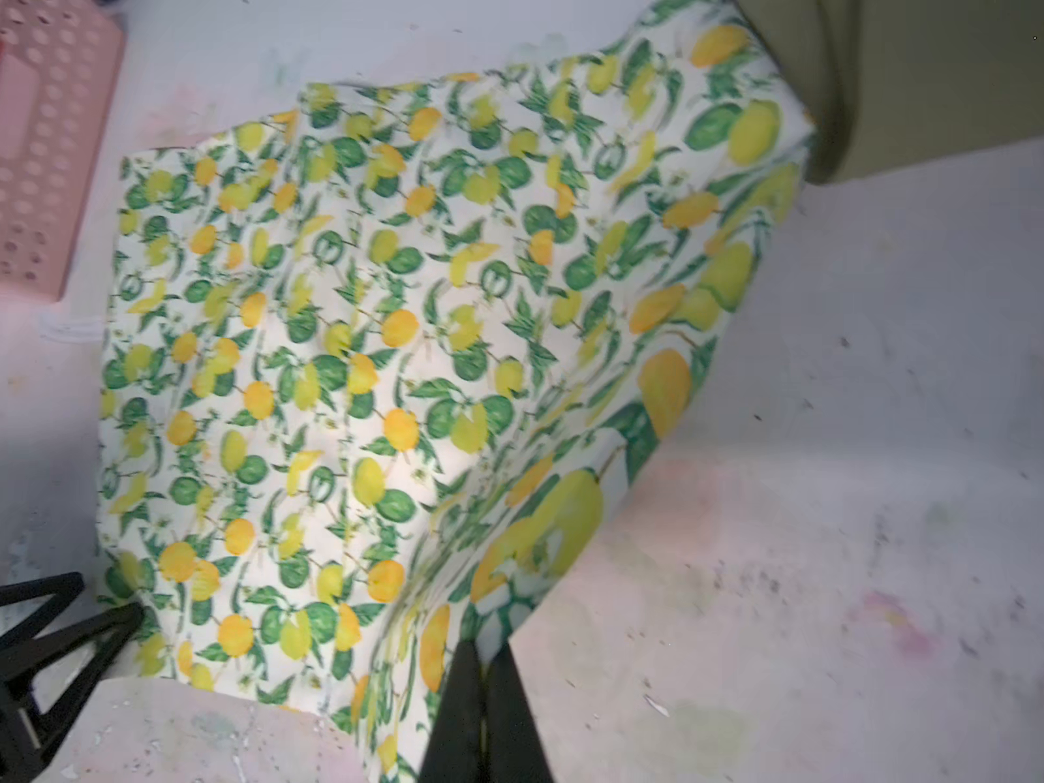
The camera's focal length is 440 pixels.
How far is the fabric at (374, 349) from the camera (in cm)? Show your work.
Real size ≈ 39.5 cm
Opposite edges: (205, 687), (516, 67)
Size in the image = √((516 − 205)² + (687 − 67)²) = 694 px
Distance from the camera = focal length × real size ÷ size in the image = 440 × 39.5 ÷ 694 = 25.0 cm
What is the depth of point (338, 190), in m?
0.275
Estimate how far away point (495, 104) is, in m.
0.264
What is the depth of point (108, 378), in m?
0.326
